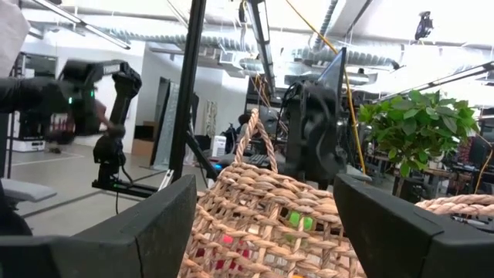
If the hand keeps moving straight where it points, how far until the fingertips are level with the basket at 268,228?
approx. 7.9 cm
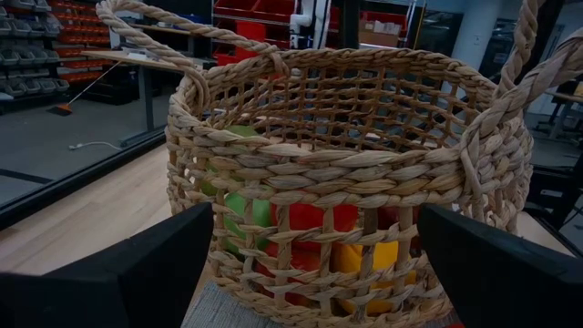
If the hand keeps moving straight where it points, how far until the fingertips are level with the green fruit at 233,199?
approx. 7.2 cm
